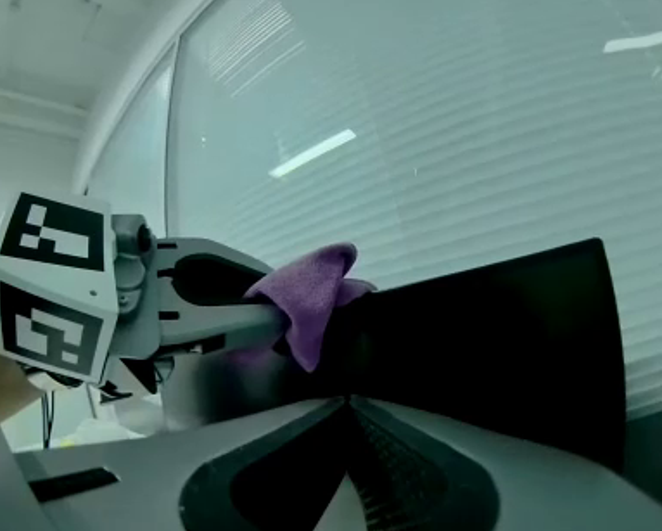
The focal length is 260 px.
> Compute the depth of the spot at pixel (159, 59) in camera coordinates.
83.8 centimetres
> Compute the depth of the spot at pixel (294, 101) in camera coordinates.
43.5 centimetres
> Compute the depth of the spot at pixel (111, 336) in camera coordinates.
11.2 centimetres
